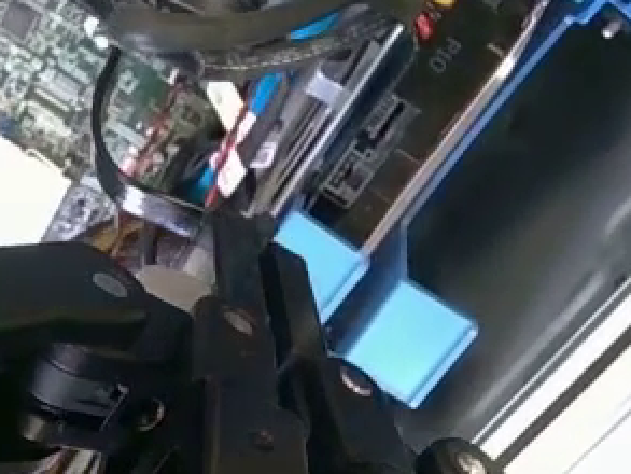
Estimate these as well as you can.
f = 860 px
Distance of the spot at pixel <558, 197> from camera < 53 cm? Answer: yes
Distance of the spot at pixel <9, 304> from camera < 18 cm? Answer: yes
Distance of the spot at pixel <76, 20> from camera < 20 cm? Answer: no
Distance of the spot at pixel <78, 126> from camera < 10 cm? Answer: no
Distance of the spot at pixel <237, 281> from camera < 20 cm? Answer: yes
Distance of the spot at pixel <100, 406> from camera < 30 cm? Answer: yes
